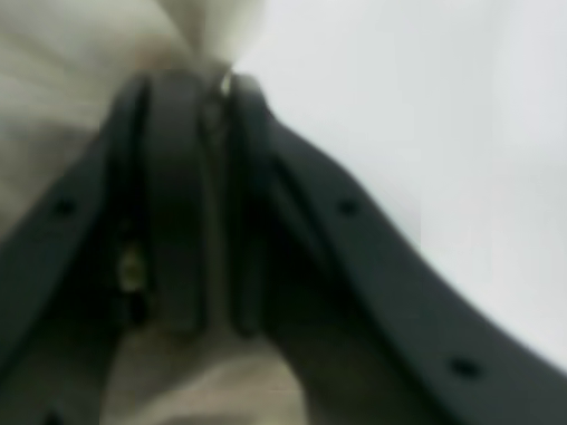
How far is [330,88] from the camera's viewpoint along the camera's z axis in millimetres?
157

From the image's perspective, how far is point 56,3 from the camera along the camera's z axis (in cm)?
11.8

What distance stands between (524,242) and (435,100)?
0.043 m

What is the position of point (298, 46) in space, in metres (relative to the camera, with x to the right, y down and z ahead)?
(0.003, -0.042, 0.154)

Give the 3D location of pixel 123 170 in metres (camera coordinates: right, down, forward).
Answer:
(-0.025, -0.007, 0.091)

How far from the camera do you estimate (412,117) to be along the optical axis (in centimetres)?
16.0

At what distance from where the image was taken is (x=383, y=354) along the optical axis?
66mm

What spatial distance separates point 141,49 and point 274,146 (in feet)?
0.145

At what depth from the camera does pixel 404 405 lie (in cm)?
6.4

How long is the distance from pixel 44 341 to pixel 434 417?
41 millimetres

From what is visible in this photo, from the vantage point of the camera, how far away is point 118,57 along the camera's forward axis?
4.78 inches

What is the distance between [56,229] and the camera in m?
0.078

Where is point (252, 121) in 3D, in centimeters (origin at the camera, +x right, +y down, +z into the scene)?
(-0.5, -1.5, 10.0)

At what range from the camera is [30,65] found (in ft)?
0.391

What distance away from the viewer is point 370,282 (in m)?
0.072

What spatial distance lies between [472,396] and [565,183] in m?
0.123
